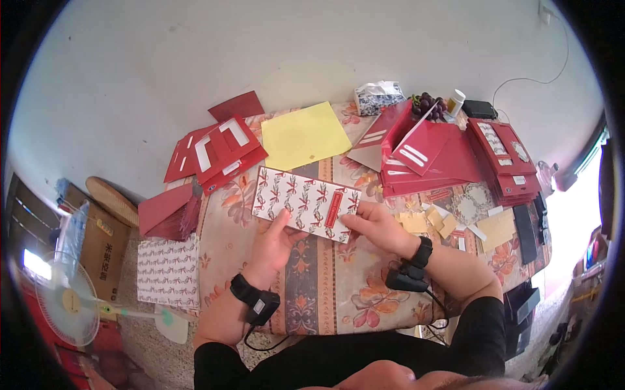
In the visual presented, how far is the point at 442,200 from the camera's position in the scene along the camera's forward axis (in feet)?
1.189

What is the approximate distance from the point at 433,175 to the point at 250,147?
1.491 feet

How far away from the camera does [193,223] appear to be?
42.1 cm

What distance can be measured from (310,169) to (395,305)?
341 mm

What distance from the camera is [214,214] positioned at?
0.440 m

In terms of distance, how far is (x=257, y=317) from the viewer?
270 mm

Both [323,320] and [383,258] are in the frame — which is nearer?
[323,320]

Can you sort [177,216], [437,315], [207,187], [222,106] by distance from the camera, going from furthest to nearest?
[222,106] > [207,187] > [177,216] > [437,315]

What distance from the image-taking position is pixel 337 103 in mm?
572

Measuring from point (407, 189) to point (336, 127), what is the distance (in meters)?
0.245

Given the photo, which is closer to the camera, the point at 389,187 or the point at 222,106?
the point at 389,187

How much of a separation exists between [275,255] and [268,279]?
44 mm

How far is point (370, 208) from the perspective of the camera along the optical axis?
300 millimetres

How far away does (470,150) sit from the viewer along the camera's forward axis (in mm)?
389

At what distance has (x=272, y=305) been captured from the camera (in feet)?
0.899

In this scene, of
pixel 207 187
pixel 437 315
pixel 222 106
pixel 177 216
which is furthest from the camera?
pixel 222 106

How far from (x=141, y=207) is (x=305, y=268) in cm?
45.0

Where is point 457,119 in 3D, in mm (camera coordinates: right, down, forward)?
(453, -217, 464)

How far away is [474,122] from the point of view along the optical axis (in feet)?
1.247

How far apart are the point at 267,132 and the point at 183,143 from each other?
0.328 meters

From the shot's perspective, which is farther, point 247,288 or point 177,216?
point 177,216

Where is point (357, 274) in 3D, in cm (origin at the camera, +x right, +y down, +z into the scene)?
(8.5, 15.4, 33.4)

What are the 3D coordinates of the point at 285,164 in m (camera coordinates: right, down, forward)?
(-0.057, -0.059, 0.473)
